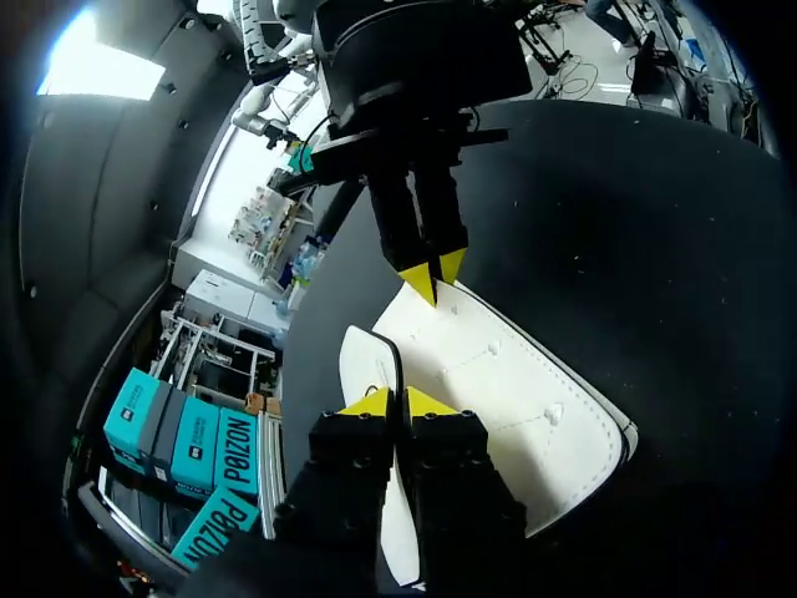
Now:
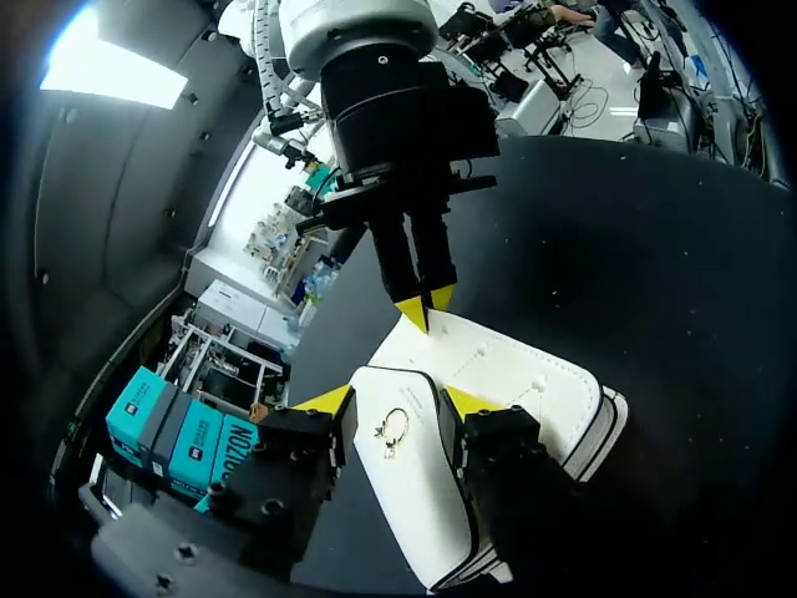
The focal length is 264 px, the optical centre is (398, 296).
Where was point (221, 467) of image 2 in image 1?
[222, 464]
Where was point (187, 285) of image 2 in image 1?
[174, 278]
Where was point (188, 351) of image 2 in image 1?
[180, 346]
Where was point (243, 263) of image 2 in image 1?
[228, 250]
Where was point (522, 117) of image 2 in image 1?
hidden
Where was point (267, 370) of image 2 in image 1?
[259, 357]
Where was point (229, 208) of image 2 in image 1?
[212, 196]
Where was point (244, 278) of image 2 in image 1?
[230, 265]
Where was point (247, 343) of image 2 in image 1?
[237, 331]
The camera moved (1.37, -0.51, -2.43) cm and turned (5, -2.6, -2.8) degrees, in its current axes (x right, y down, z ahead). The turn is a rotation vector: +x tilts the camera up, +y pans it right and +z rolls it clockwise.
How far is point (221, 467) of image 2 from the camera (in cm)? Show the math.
In image 1: (222, 464)
Lens distortion: too large to triangulate
Depth by eye ≈ 59.6 cm
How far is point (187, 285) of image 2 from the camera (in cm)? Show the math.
In image 1: (174, 278)
Lens distortion: too large to triangulate
Depth by eye ≈ 406.5 cm
